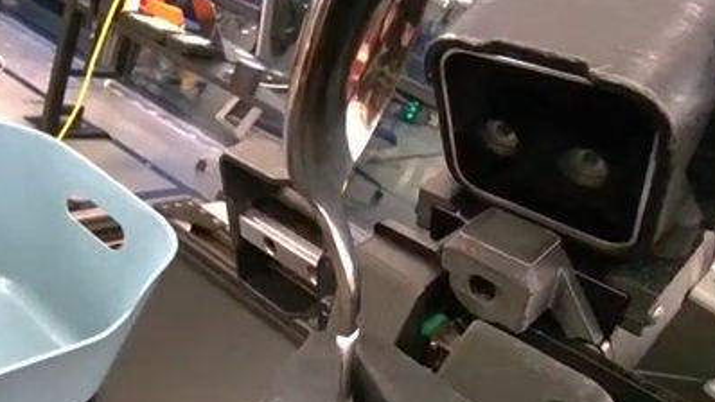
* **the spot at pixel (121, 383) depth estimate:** 37 cm
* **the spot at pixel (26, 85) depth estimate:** 331 cm
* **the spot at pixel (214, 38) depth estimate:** 221 cm
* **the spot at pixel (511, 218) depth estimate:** 15 cm
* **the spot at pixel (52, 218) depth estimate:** 38 cm
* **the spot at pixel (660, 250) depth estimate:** 14 cm
